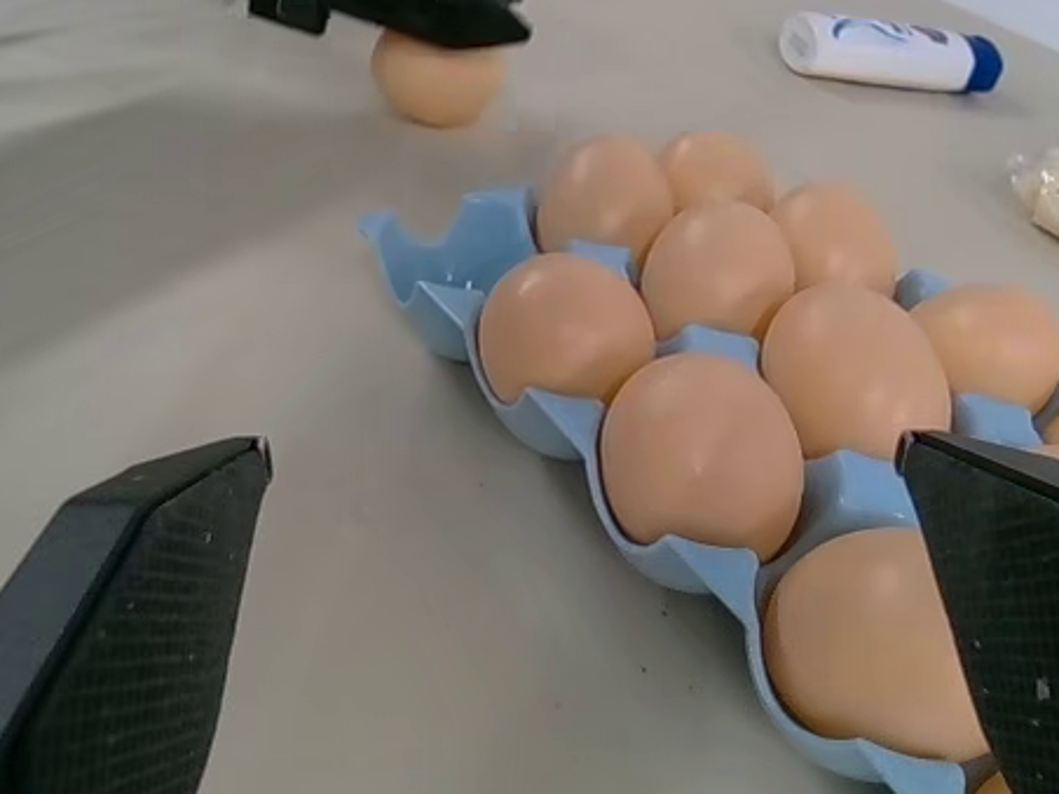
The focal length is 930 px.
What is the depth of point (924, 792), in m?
0.149
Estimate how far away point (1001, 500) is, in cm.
8.3
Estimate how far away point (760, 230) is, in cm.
24.6
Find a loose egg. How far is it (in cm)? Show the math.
Pixel: (434, 73)
Edge pixels: (371, 73), (496, 93)
Size in pixels = √((496 − 371)² + (93 − 73)²) = 127 px
Actual size ≈ 4.9 cm
Distance from the camera = focal length × actual size ÷ size in pixels = 930 × 4.9 ÷ 127 = 35.9 cm
